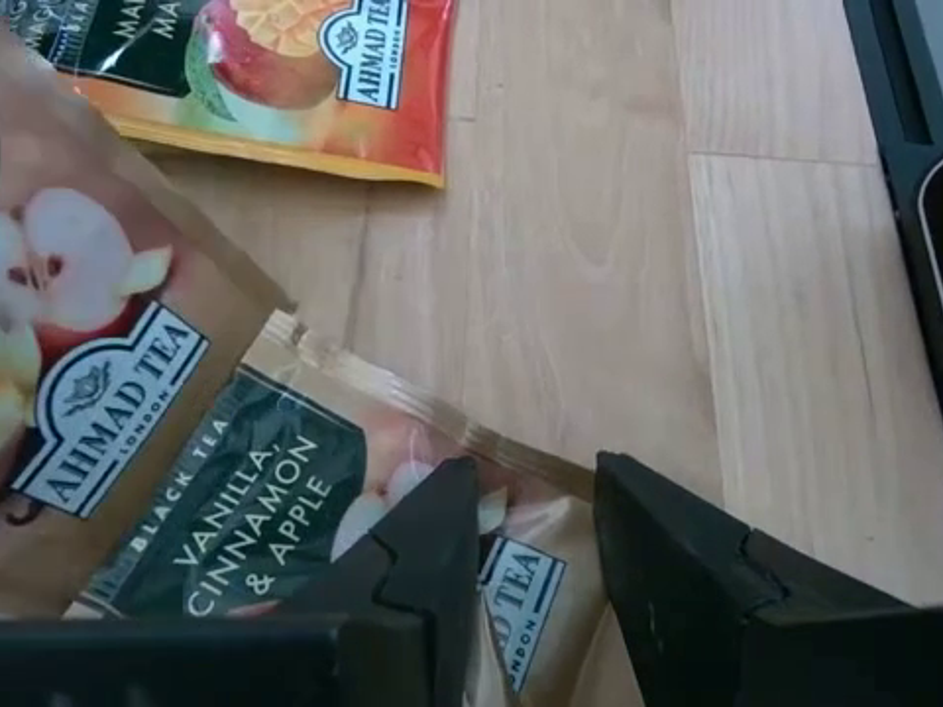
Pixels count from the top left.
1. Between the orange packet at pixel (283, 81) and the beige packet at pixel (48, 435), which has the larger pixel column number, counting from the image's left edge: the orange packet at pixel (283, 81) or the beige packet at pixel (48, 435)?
the orange packet
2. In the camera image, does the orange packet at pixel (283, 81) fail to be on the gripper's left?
no
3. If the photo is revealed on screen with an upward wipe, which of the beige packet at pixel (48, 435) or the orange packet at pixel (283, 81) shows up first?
the beige packet
